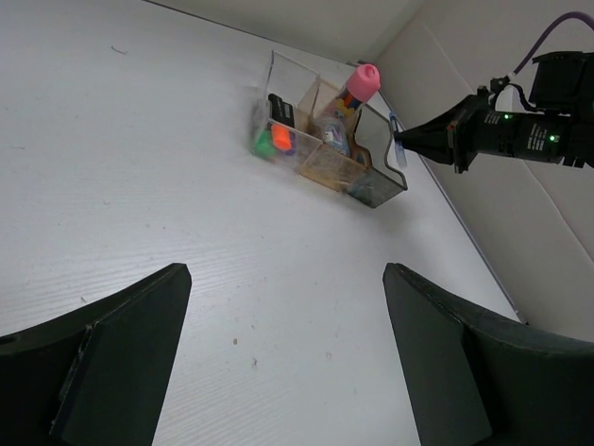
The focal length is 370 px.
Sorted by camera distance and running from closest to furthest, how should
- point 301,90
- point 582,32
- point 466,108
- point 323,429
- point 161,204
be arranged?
point 323,429 < point 161,204 < point 466,108 < point 301,90 < point 582,32

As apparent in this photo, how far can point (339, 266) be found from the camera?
46.5 centimetres

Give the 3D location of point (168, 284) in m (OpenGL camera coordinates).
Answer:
(-0.043, -0.021, -0.124)

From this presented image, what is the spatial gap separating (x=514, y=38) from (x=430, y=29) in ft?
0.593

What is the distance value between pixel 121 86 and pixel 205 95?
0.109 metres

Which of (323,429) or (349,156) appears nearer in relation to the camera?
(323,429)

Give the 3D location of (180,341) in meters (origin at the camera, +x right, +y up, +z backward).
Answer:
(-0.097, -0.099, -0.305)

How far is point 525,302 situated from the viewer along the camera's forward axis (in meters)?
0.729

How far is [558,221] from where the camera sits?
2.206 ft

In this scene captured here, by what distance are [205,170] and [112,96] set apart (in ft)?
0.408

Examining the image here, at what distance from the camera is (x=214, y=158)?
44.1cm

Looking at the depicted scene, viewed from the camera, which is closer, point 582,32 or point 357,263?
point 357,263

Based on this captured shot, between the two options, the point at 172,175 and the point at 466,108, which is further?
the point at 466,108

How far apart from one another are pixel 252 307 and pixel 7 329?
19.1cm

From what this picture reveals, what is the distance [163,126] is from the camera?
0.421m

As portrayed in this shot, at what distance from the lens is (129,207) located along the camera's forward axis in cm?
34.3

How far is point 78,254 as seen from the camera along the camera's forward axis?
295 mm

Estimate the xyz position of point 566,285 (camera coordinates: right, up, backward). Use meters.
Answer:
(0.502, -0.117, -0.675)

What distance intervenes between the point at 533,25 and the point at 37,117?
2.579 ft

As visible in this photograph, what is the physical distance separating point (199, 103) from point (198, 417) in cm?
36.4

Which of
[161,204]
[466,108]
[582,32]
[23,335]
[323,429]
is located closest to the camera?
[23,335]

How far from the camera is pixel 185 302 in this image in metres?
0.143

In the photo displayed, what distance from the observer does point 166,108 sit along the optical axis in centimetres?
43.8
